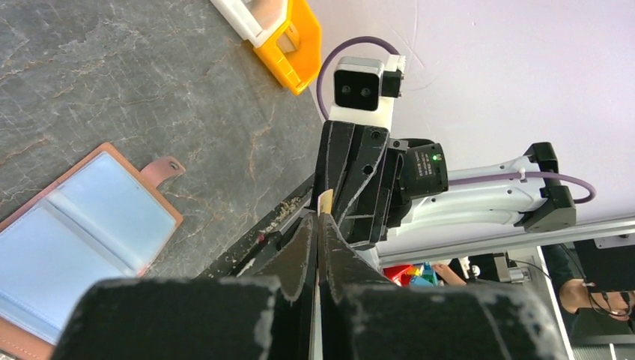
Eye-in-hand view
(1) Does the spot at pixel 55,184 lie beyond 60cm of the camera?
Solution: No.
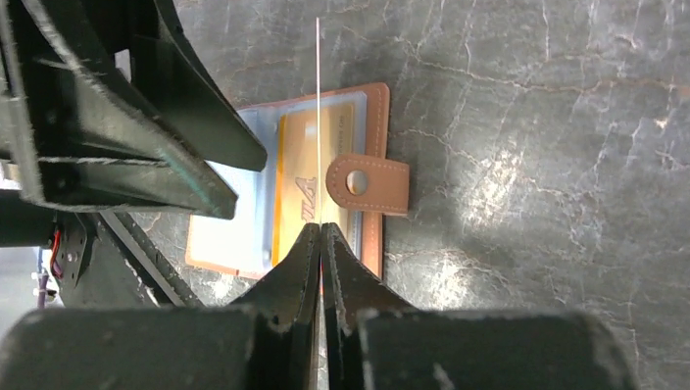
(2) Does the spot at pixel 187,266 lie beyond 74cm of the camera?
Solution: No.
